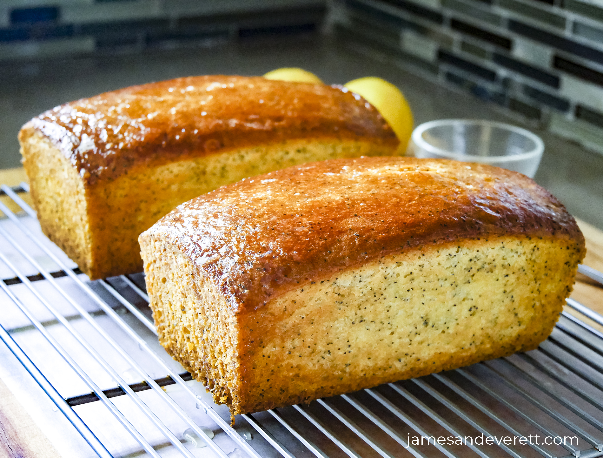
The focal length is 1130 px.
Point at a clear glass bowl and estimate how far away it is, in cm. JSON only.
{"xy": [479, 144], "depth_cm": 81.7}
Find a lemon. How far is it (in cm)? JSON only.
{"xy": [386, 105], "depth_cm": 79.3}
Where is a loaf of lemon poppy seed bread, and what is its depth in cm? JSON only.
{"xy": [355, 275], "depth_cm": 55.5}
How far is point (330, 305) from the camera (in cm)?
55.4
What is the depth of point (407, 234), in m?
0.562
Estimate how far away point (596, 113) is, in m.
0.864
